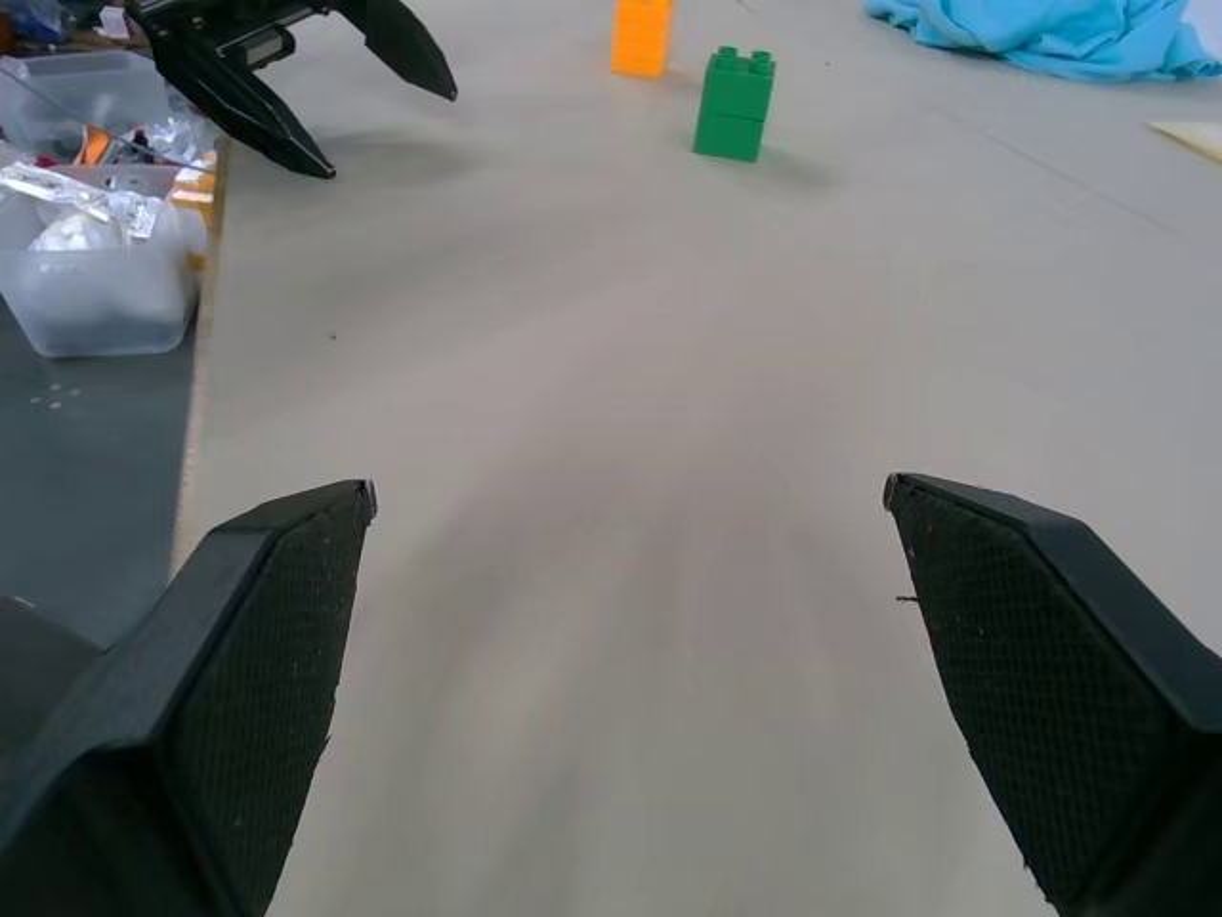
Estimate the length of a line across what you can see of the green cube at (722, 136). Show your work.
Real size ≈ 2.9 cm
Edge pixels: (698, 133), (760, 142)
Apparent size = √((760 − 698)² + (142 − 133)²) = 63 px
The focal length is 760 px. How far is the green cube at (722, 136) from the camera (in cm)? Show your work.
Distance = focal length × real size ÷ apparent size = 760 × 2.9 ÷ 63 = 35.0 cm
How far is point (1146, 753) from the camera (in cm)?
5.8
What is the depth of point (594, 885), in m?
0.108
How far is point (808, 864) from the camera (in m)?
0.107
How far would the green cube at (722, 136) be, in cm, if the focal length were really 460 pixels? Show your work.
Distance = focal length × real size ÷ apparent size = 460 × 2.9 ÷ 63 = 21.2 cm
